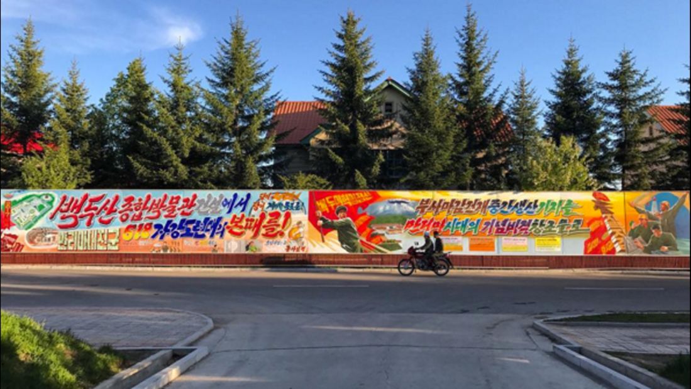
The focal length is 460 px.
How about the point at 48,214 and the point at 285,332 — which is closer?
the point at 285,332

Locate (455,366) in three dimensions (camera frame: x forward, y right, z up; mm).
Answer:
(5840, 1396, -2182)

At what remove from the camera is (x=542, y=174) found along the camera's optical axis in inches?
918

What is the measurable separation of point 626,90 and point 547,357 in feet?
100

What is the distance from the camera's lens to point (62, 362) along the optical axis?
453 cm

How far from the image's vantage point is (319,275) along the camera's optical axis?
692 inches

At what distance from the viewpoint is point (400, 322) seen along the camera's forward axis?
345 inches

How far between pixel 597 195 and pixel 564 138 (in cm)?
488

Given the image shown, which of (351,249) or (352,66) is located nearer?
(351,249)

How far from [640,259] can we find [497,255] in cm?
613

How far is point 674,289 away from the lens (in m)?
13.9

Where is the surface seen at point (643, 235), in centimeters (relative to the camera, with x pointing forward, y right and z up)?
(2022, 1309, -178)

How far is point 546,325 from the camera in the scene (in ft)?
27.3

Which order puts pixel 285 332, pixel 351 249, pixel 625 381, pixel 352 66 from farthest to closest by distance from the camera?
pixel 352 66, pixel 351 249, pixel 285 332, pixel 625 381

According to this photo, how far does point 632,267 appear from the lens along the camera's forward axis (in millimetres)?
19797

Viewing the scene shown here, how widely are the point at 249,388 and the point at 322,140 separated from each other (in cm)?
2490

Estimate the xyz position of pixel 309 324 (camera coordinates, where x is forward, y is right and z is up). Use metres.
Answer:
(8.64, -0.68, -2.44)

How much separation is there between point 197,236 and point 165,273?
2721 millimetres

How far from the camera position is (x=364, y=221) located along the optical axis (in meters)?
20.6

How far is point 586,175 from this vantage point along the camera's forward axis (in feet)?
80.6

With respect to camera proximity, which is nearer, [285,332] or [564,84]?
[285,332]

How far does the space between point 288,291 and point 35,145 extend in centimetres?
2764

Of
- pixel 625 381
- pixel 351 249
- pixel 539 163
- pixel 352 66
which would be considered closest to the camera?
pixel 625 381
